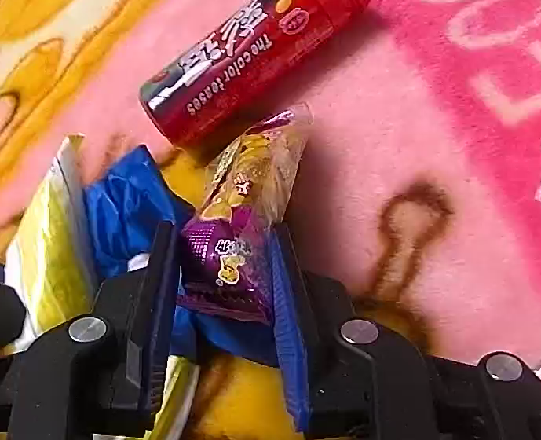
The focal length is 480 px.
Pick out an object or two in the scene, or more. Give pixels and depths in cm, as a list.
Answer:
- yellow bag (53, 256): 13.9 cm
- blue wrapper (125, 210): 14.4 cm
- red candy tube (254, 52): 16.3 cm

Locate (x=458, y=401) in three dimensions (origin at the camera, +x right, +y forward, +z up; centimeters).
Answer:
(3.1, 7.3, -3.2)

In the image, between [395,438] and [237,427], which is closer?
[395,438]

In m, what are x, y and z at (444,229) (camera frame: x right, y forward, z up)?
(0.051, 0.136, -0.004)

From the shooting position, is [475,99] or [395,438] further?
[475,99]

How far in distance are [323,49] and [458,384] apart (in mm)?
142

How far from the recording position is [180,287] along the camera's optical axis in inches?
4.77

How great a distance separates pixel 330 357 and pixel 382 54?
12.5 centimetres

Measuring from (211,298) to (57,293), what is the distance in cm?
5.1

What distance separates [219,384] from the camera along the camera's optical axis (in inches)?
5.63

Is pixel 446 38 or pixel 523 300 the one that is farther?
pixel 446 38

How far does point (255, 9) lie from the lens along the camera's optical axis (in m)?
0.164

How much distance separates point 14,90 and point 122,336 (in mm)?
249

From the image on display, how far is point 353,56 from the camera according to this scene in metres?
0.173

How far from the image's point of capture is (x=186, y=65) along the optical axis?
0.166 meters

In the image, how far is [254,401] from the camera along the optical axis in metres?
0.137

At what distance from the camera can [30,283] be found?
0.446 ft

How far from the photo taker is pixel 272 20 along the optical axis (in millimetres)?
161
